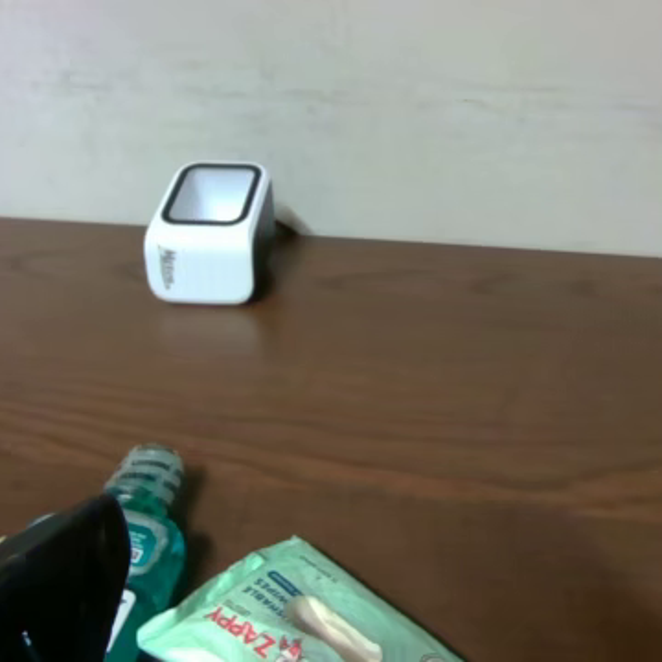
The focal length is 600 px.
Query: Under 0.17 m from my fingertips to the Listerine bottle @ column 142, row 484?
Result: no
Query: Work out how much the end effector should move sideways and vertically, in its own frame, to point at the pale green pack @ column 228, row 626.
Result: left: 0.069 m, down: 0.117 m
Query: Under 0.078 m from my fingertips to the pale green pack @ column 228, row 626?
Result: no
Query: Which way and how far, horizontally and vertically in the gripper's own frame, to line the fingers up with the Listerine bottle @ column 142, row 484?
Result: left: 0.131 m, down: 0.113 m
